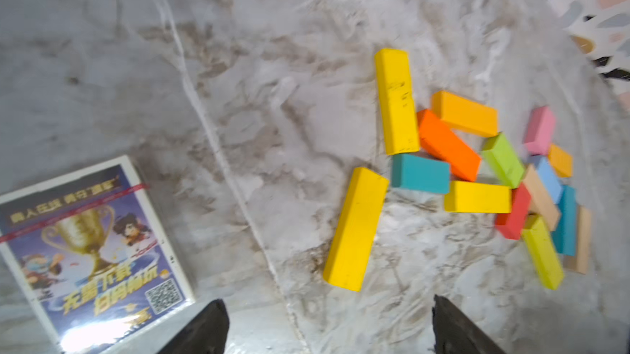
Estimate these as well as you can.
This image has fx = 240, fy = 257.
camera-to-printed card distance ... 124 mm
the printed card side-to-side offset from the gripper axis ... 123 mm to the left
